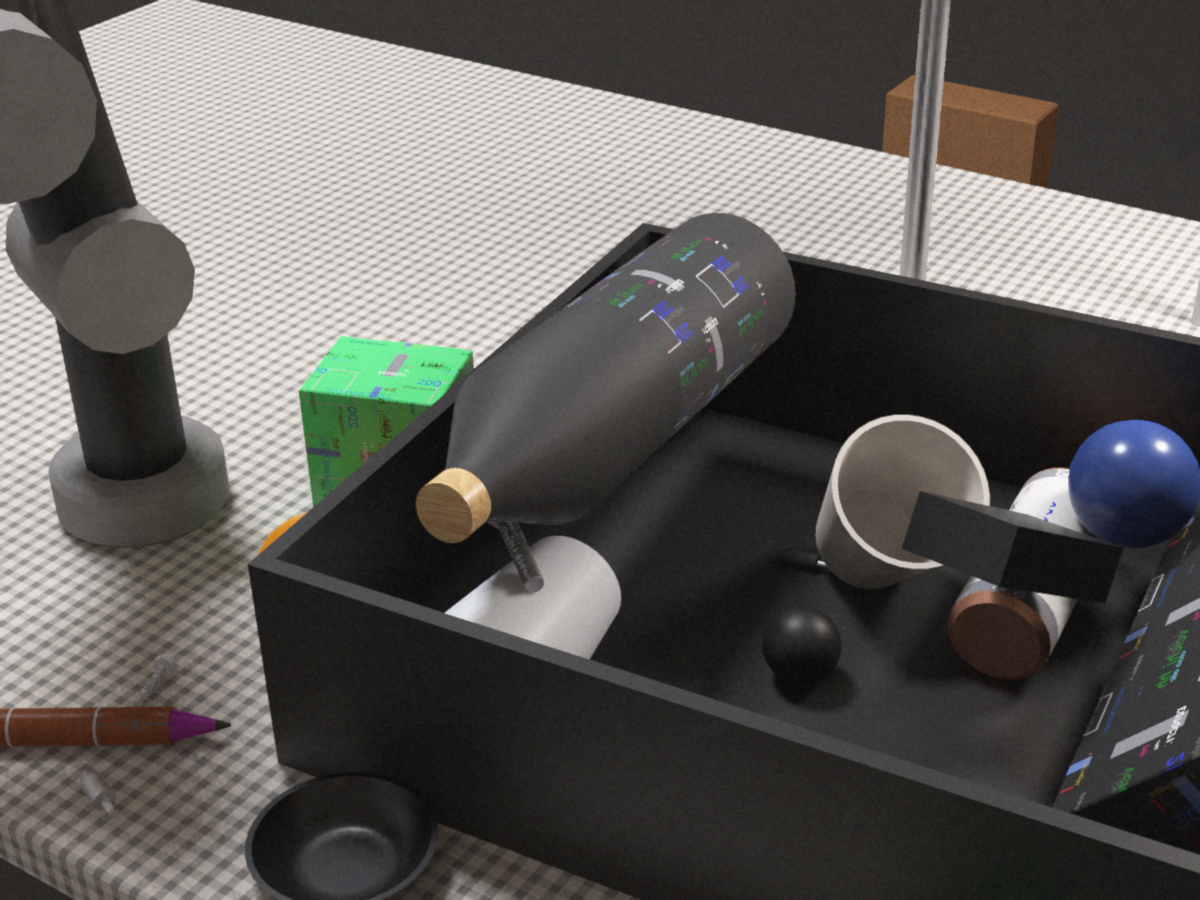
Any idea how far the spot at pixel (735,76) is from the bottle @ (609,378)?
321.3 centimetres
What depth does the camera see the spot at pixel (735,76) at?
395.3 centimetres
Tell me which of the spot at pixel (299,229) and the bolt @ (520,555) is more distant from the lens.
the spot at pixel (299,229)
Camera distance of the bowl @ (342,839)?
81.9 centimetres
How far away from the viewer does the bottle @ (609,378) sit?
85.4 centimetres
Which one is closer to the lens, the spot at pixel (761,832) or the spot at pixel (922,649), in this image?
the spot at pixel (761,832)
